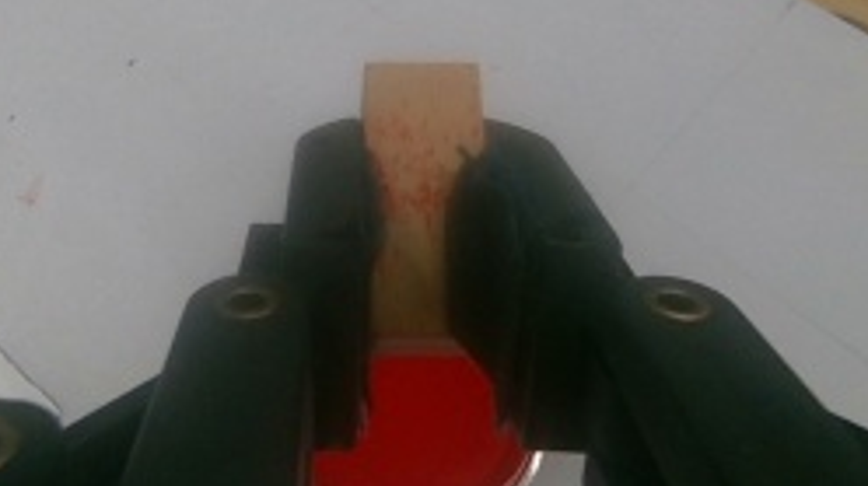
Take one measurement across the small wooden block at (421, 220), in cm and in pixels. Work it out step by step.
Real size ~ 3.5 cm
Endpoints: (421, 64), (421, 340)
Size in pixels = 340 - 64 = 276 px
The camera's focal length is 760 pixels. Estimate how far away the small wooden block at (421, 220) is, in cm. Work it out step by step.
Distance = focal length * real size / size in pixels = 760 * 3.5 / 276 = 9.6 cm
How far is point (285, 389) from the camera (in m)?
0.060
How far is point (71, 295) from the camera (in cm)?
22.5
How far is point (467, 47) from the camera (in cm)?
29.9
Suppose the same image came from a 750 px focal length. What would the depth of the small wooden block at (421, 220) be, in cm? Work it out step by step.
Distance = focal length * real size / size in pixels = 750 * 3.5 / 276 = 9.5 cm
